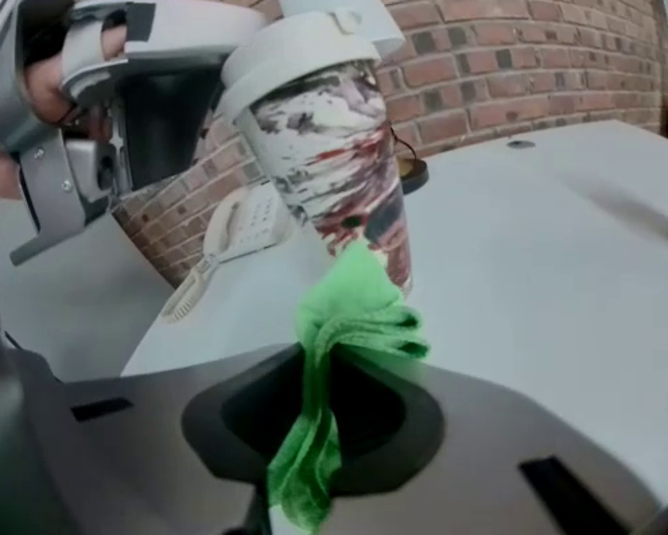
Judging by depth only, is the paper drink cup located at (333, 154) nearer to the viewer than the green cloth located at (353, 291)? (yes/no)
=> yes
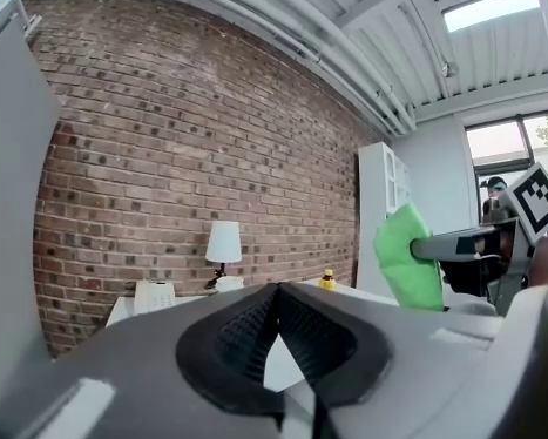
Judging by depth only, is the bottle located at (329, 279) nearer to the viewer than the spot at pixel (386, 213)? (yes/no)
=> yes
